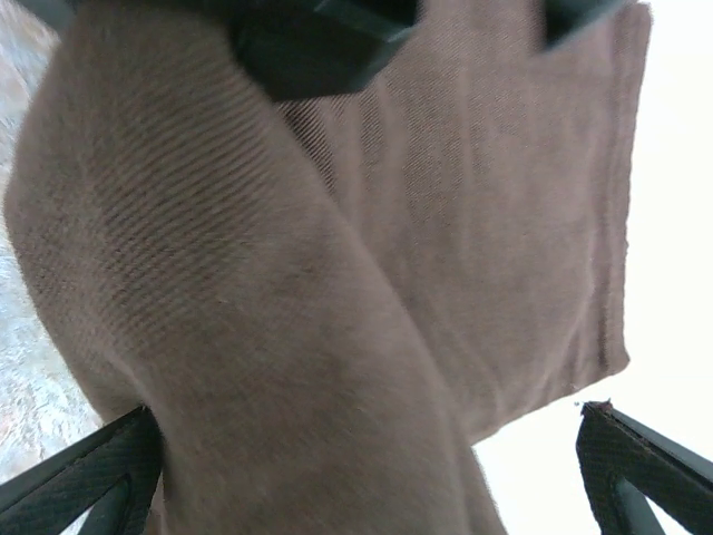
Looking through the camera, the pants @ x=279, y=289 are about 0.075m away.
Between pixel x=392, y=366 and pixel x=679, y=495, the nearer to the camera turns out to be pixel x=679, y=495.
The camera depth at pixel x=252, y=204 is 0.068m.
From where the picture was taken, pixel x=368, y=370 is about 0.083m away.
